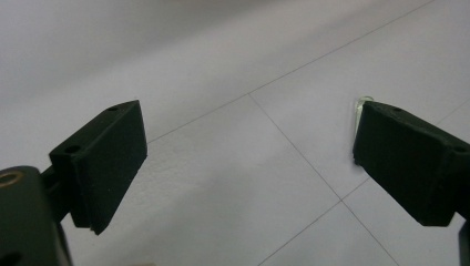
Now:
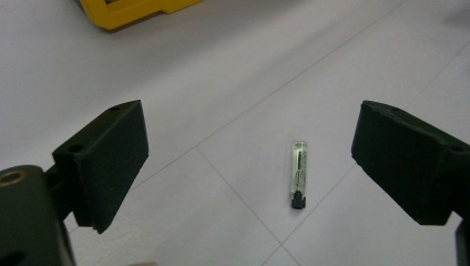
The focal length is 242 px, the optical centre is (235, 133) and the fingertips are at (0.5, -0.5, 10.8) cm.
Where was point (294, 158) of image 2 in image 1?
[357, 114]
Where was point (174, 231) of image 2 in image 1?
[223, 171]
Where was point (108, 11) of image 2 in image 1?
out of view
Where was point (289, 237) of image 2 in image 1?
[351, 194]
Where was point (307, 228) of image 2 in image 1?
[371, 188]
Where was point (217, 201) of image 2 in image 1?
[270, 147]
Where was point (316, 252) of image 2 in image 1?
[382, 214]
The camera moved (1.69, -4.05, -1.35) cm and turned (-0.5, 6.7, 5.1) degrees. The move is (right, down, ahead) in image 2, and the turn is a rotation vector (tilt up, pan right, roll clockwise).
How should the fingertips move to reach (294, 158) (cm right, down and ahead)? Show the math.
Match in image 1: (357, 114)
Lens distortion: small
With the camera's turn undone = (357, 114) rotated by (0.5, -6.7, -5.1) degrees = (321, 104)
Shift in y = 104 − 158 = -54 px
Pixels from centre = 104 − 133 = -29 px
Depth = (focal length × move down − pixels from centre × move ahead) ÷ shift = (242 × (-4.05) − (-29) × (-1.35)) ÷ (-54) = (-980.1 − 39.15) ÷ (-54) = -1019.25 ÷ (-54) = 18.9 cm
Right of the camera = (x − centre x) × depth ÷ focal length = (294 − 235) × 18.9 ÷ 242 = 4.6 cm
Down from the camera = (y − centre y) × depth ÷ focal length = (158 − 133) × 18.9 ÷ 242 = 2.0 cm
Offset = (right, down, depth) − fingertips = (4.6, 2.0, 18.9) − (0.5, -0.5, 10.8) = (4.1, 2.5, 8.1) cm
If I closed now, would that point be between the fingertips? no
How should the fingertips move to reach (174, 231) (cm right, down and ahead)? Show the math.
Match in image 1: (223, 171)
Lens distortion: small
With the camera's turn undone = (223, 171) rotated by (0.5, -6.7, -5.1) degrees = (198, 171)
Shift in y = 171 − 231 = -60 px
Pixels from centre = 171 − 133 = 38 px
Depth = (focal length × move down − pixels from centre × move ahead) ÷ shift = (242 × (-4.05) − 38 × (-1.35)) ÷ (-60) = (-980.1 − (-51.3)) ÷ (-60) = -928.8 ÷ (-60) = 15.5 cm
Right of the camera = (x − centre x) × depth ÷ focal length = (174 − 235) × 15.5 ÷ 242 = -3.9 cm
Down from the camera = (y − centre y) × depth ÷ focal length = (231 − 133) × 15.5 ÷ 242 = 6.3 cm
Offset = (right, down, depth) − fingertips = (-3.9, 6.3, 15.5) − (0.5, -0.5, 10.8) = (-4.4, 6.8, 4.7) cm
If I closed now, would that point be between the fingertips? no
